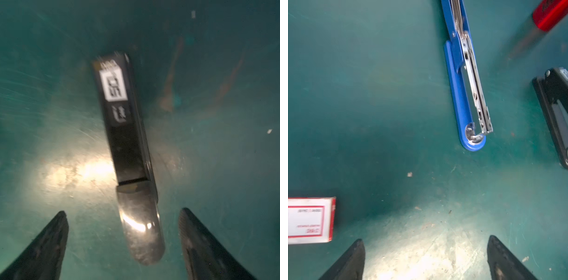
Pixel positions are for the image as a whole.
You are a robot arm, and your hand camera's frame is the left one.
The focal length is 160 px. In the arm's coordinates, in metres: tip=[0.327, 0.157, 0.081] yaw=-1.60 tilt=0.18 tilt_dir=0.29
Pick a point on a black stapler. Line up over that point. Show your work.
Black stapler: pixel (127, 135)
Where the gripper would land: (119, 200)
Offset right in the image ≈ 0.005 m
Offset up in the image ≈ 0.040 m
Image right, in the arm's axes = (cos(yaw), sin(yaw)) = (cos(-1.60), sin(-1.60)) = (-0.029, -1.000)
Image up, in the arm's axes = (-sin(yaw), cos(yaw)) = (1.000, -0.029)
Move = offset right * image right + offset up * image up = 0.005 * (-0.029, -1.000) + 0.040 * (1.000, -0.029) = (0.040, -0.006) m
Goal = tip + move = (0.327, 0.157) + (0.040, -0.006) = (0.367, 0.151) m
Length of the move = sqrt(0.040^2 + (-0.006)^2) = 0.040 m
Lined up already (within 0.02 m)? 0.040 >= 0.02, so no
